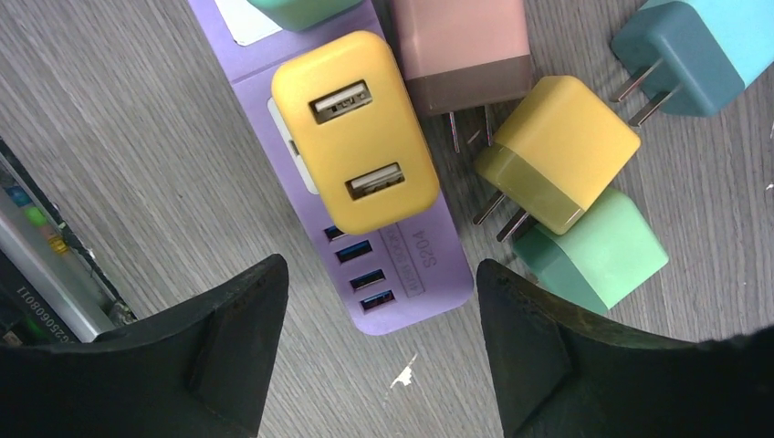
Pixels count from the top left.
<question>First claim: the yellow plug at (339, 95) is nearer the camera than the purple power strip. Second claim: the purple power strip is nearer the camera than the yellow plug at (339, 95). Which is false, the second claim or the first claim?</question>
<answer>the second claim</answer>
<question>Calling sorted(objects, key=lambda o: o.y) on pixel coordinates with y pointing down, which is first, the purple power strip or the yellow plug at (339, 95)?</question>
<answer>the yellow plug</answer>
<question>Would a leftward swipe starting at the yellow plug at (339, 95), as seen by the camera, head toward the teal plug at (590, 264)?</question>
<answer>no</answer>
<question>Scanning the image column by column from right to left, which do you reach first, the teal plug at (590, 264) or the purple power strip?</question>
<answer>the teal plug</answer>
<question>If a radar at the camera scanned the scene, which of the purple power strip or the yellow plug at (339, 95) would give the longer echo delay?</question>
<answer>the purple power strip</answer>
